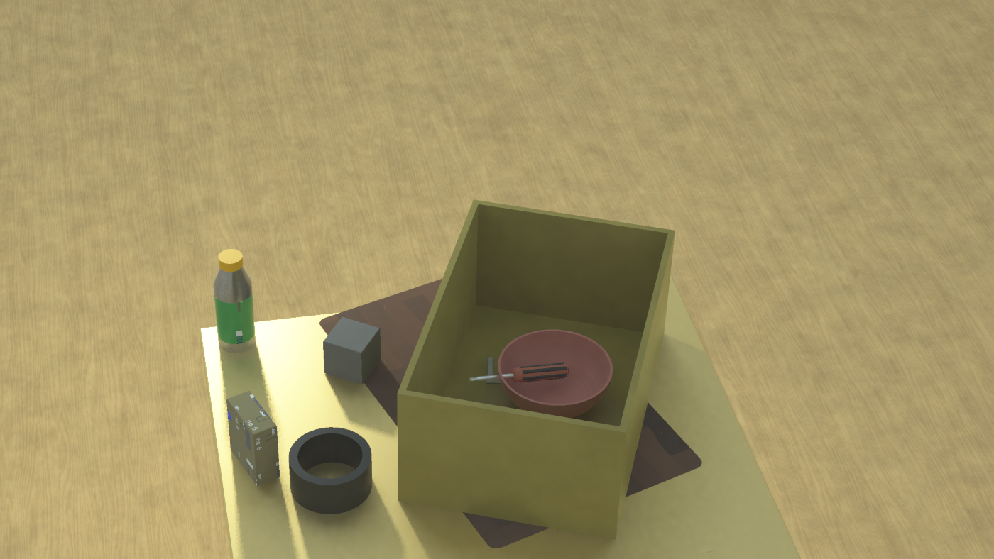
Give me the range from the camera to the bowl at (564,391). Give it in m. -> It's roughly 2.35 metres from the lens.
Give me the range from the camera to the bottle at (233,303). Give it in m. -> It's roughly 2.35 metres from the lens.
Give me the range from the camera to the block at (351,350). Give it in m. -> It's roughly 2.33 metres from the lens.
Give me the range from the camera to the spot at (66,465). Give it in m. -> It's roughly 3.41 metres from the lens.
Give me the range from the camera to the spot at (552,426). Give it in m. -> It's roughly 2.08 metres from the lens.
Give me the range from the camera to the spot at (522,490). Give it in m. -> It's roughly 2.15 metres from the lens.
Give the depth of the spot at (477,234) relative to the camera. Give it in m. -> 2.41 metres, roughly.
